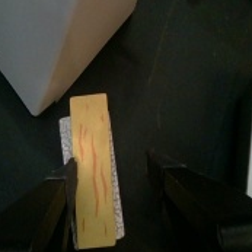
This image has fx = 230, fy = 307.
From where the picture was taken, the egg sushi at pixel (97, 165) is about 0.140 m away.
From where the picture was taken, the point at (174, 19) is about 0.184 m away.
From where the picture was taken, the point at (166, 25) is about 0.183 m away.
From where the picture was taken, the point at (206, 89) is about 0.187 m away.
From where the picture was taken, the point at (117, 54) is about 0.174 m away.
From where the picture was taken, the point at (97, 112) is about 0.142 m away.
